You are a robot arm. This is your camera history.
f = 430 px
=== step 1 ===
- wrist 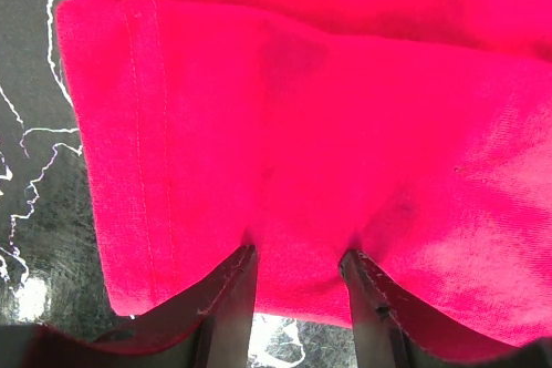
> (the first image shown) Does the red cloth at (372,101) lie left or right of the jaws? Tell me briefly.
It's right for the red cloth at (372,101).
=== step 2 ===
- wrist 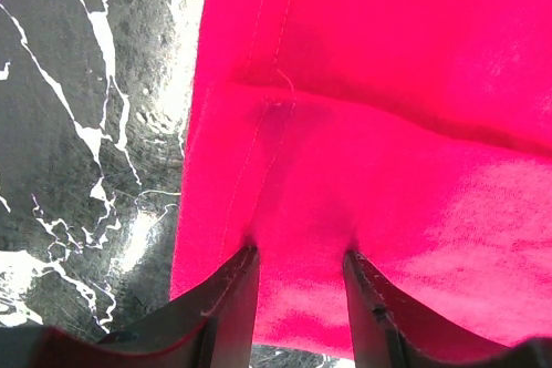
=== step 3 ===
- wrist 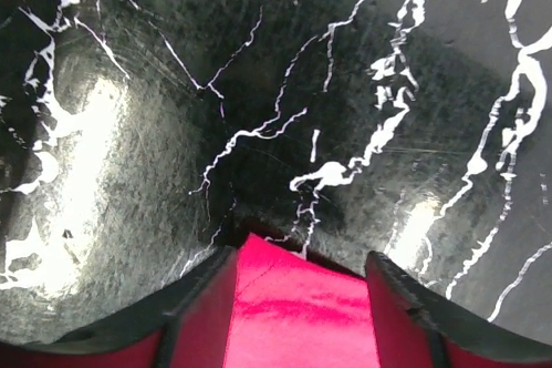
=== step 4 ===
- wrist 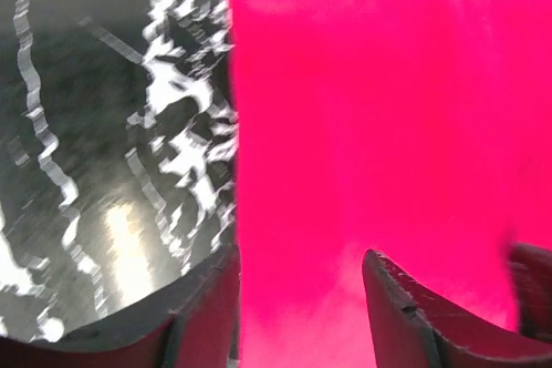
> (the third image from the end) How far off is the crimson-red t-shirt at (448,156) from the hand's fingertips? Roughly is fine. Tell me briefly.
Close to 2 inches.
